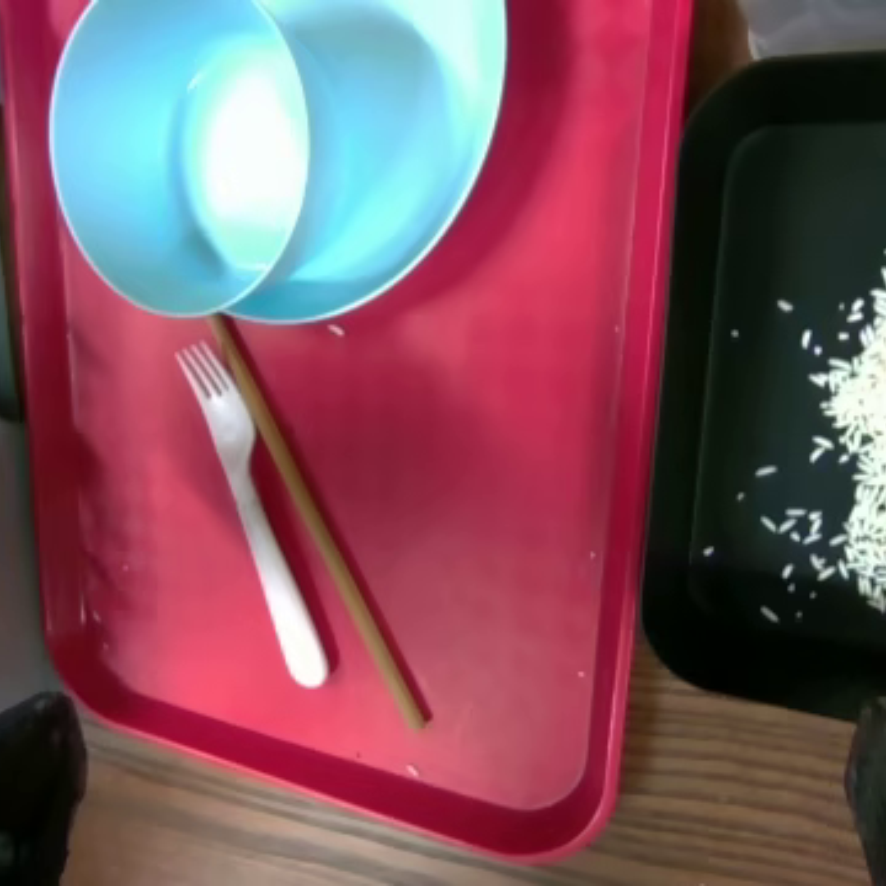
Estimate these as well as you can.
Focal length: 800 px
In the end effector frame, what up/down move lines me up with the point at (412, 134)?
Up 0.052 m

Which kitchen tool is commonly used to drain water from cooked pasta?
A colander.

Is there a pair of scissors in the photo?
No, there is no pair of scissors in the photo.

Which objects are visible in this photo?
The photo shows a red tray, two light blue round containers, a white fork, a thin wooden stick, and a black tray holding white grains.

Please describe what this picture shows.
Viewed from above, a red tray holding light blue containers, a white fork and a thin wooden stick rests on a wood-grain surface beside a black tray with scattered white grains.

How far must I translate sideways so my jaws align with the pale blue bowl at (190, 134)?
Left 0.117 m

